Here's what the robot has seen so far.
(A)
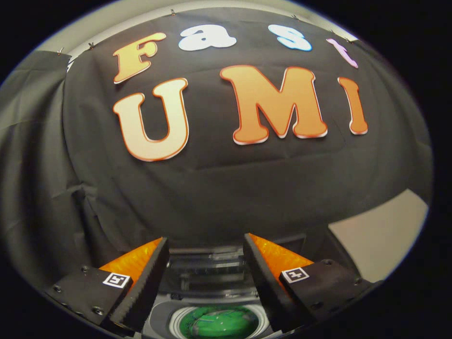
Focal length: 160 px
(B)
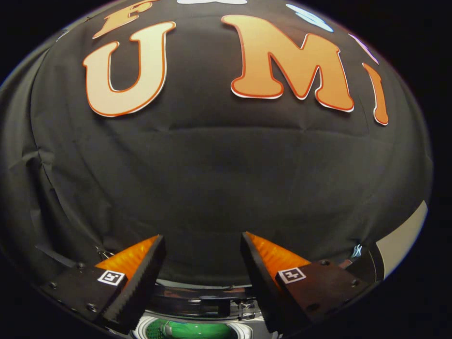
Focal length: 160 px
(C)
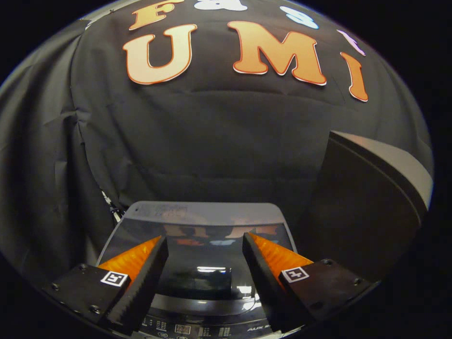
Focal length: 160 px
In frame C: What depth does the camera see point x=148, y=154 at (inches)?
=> 23.4
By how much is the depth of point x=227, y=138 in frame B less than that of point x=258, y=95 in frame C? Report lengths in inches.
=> 5.0
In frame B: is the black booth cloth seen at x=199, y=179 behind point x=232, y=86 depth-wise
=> Yes
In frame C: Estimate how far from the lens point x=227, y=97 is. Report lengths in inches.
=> 18.9
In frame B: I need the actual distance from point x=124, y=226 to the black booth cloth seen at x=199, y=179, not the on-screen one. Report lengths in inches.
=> 16.2
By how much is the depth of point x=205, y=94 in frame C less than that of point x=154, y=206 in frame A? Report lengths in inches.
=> 3.9
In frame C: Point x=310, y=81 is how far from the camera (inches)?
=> 17.1
